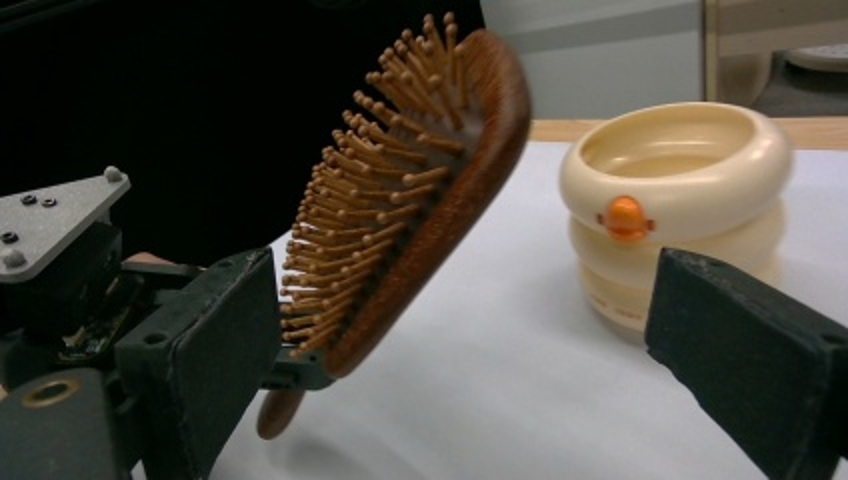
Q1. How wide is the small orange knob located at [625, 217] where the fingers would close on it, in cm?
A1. 2.1 cm

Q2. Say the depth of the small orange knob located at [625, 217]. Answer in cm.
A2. 19.5 cm

